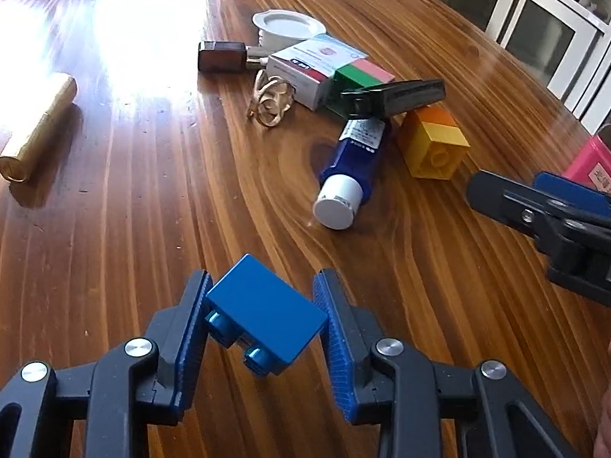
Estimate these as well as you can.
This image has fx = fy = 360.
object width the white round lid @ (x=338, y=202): 20 mm
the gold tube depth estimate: 166 mm
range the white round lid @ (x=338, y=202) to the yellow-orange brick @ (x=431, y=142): 77 mm
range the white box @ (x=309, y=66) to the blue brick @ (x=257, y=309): 188 mm
